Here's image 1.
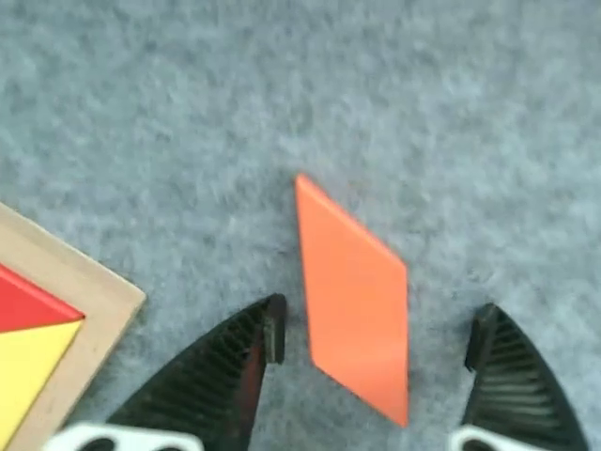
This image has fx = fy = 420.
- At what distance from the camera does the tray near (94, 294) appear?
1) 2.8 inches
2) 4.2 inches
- 2
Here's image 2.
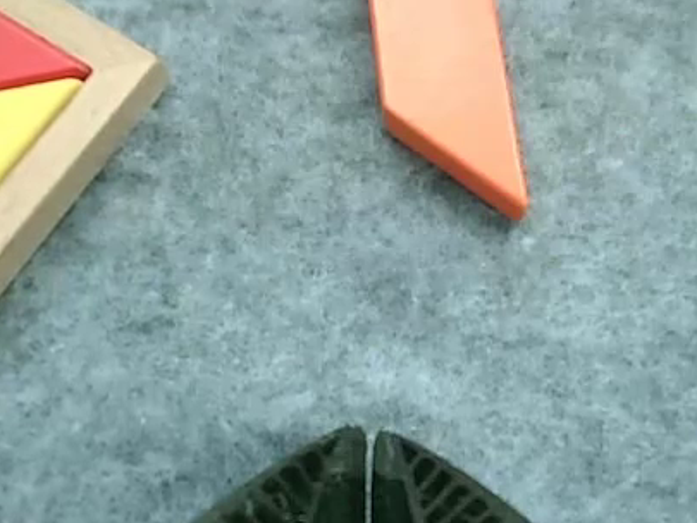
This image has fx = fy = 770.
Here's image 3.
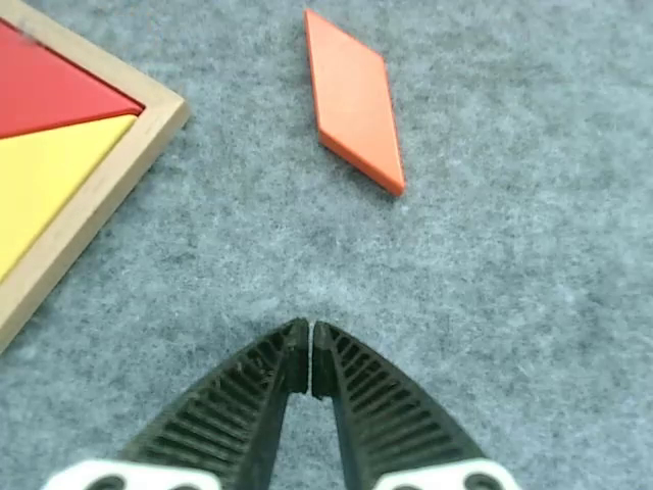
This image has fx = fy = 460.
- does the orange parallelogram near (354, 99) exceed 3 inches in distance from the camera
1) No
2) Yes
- 2
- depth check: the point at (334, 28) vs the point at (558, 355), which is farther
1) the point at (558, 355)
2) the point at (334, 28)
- 2
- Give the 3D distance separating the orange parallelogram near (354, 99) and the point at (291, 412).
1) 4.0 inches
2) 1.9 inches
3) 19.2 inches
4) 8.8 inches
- 1
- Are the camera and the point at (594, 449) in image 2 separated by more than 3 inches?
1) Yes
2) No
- 1
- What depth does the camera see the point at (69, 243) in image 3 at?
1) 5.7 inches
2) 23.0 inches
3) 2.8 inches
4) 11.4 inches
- 1
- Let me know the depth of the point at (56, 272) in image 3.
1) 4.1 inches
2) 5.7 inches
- 2
